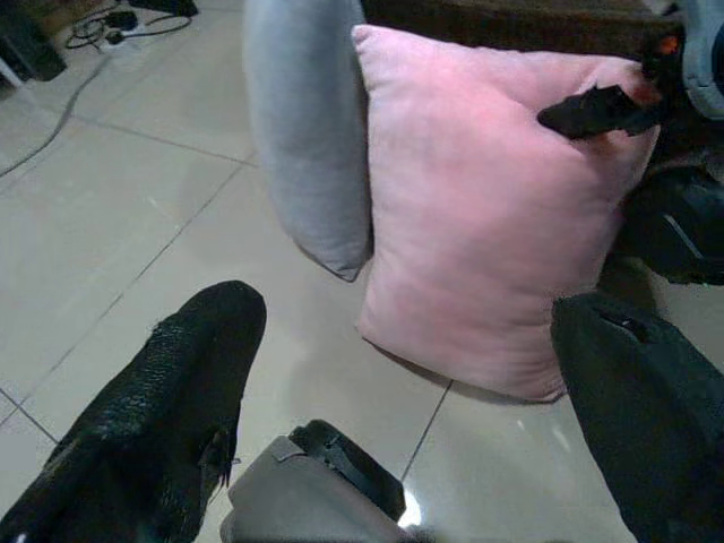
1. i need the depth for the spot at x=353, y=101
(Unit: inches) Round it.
around 21 inches
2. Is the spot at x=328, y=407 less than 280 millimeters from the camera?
no
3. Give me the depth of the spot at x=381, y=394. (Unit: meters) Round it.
around 0.61 meters
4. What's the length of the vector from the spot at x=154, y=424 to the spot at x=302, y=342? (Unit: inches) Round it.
around 25 inches
